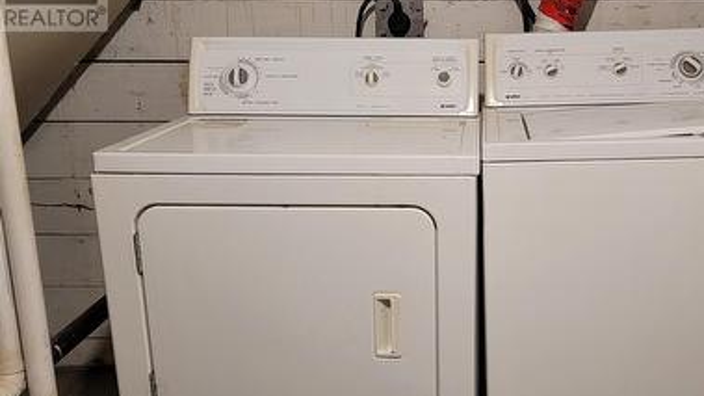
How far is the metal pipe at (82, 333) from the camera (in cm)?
201.6
